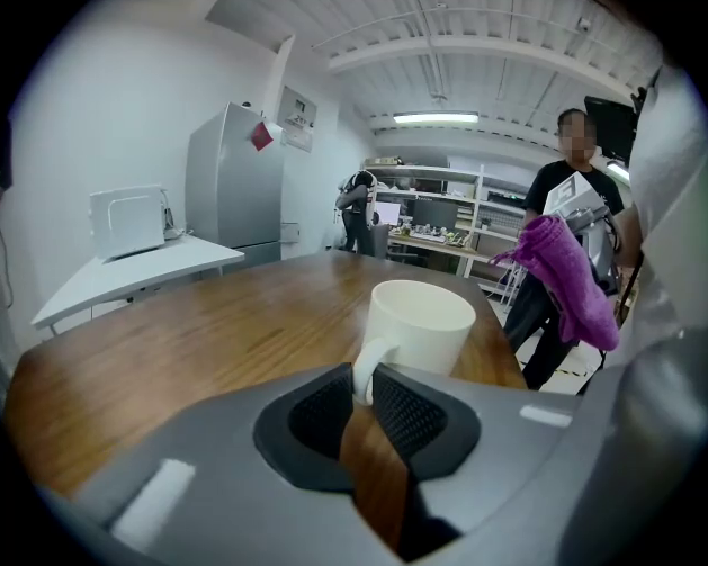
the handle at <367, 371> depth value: 9.7 centimetres
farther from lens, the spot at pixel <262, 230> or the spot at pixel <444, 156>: the spot at pixel <444, 156>
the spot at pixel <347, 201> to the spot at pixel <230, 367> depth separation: 110.7 centimetres
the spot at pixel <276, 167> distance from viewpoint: 98.1 centimetres
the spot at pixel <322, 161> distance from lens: 177.8 centimetres
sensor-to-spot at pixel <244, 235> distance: 94.0 centimetres
